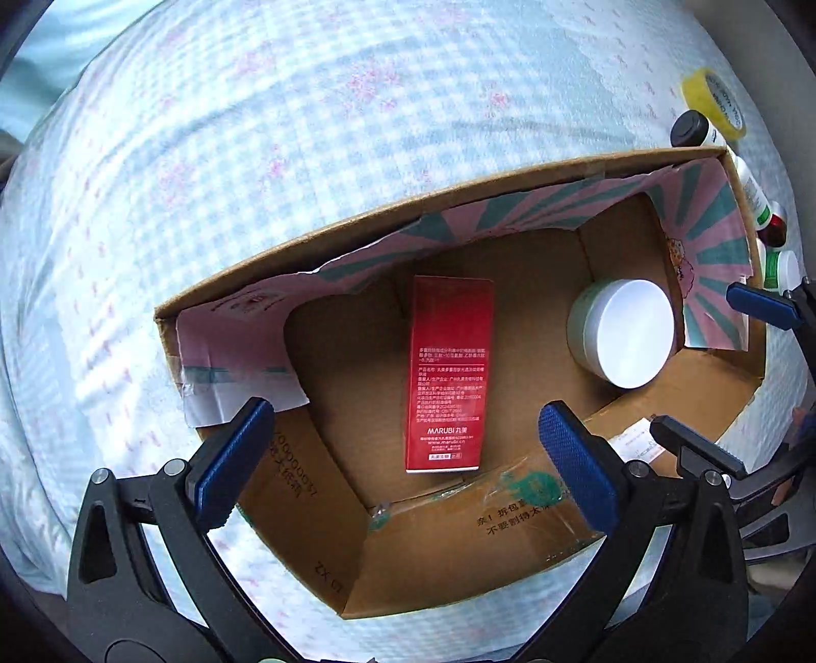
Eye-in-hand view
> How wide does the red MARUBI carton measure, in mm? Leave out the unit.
41
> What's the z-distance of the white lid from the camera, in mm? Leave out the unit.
154
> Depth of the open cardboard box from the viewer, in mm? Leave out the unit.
118
